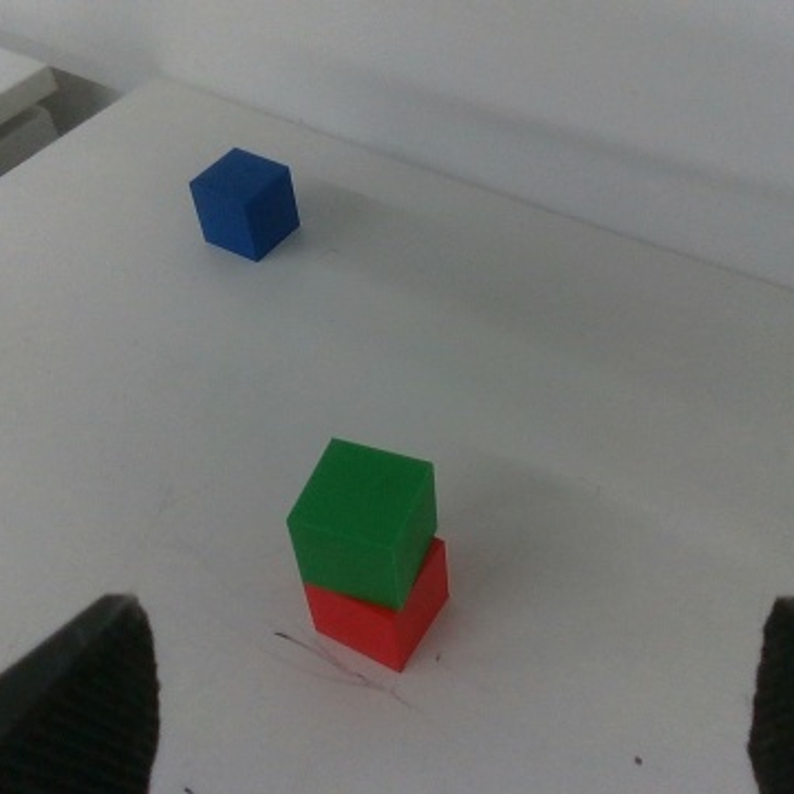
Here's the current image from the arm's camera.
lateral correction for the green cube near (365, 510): left
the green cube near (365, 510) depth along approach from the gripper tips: 277 mm
